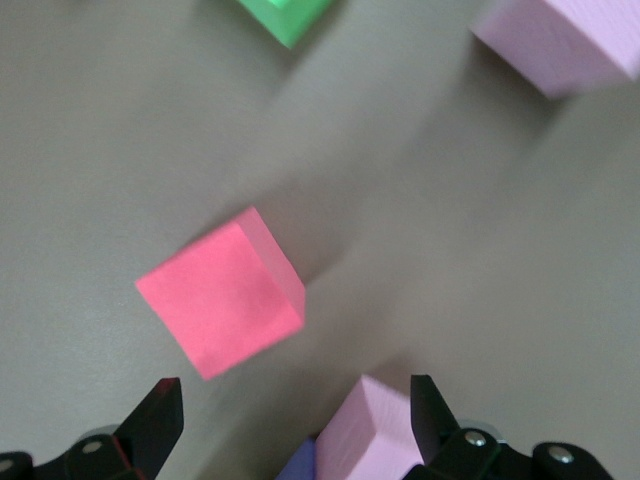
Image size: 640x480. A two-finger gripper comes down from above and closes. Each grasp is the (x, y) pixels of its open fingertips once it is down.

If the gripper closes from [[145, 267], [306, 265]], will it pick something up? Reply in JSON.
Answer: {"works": true}

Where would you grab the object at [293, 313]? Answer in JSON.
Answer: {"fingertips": [[194, 212], [282, 343]]}

